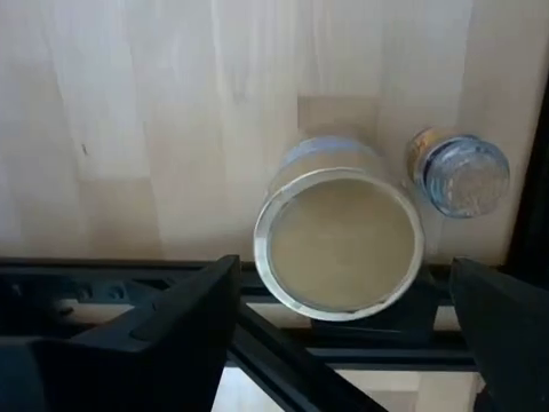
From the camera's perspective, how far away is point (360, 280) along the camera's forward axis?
0.434 feet

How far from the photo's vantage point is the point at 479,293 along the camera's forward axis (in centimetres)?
8.6

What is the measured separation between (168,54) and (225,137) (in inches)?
2.19

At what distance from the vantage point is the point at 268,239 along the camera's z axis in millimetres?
127

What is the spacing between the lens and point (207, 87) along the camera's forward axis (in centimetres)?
21.9

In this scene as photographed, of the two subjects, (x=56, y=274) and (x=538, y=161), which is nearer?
(x=538, y=161)

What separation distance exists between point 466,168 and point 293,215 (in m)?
0.09

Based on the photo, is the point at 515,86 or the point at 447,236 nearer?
the point at 515,86

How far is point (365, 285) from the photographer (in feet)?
0.43

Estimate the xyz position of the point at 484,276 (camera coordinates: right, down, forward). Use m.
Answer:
(0.051, 0.017, 0.085)

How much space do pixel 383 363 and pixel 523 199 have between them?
0.14m

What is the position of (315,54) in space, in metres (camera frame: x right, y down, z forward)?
(0.023, -0.085, 0.207)

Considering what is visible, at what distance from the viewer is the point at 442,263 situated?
0.25 metres

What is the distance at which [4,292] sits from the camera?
25.4 centimetres

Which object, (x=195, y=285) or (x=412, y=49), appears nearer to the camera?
(x=195, y=285)

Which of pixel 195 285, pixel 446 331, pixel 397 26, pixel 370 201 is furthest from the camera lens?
pixel 446 331

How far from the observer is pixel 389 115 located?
8.44 inches

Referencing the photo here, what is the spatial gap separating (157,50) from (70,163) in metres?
0.09

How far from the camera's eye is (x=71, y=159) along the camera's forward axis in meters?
0.24

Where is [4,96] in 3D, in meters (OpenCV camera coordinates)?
(-0.160, -0.065, 0.232)

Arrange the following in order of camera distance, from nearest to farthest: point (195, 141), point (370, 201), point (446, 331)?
point (370, 201), point (195, 141), point (446, 331)

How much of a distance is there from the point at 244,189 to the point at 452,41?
148mm

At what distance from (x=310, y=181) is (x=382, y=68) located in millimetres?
120
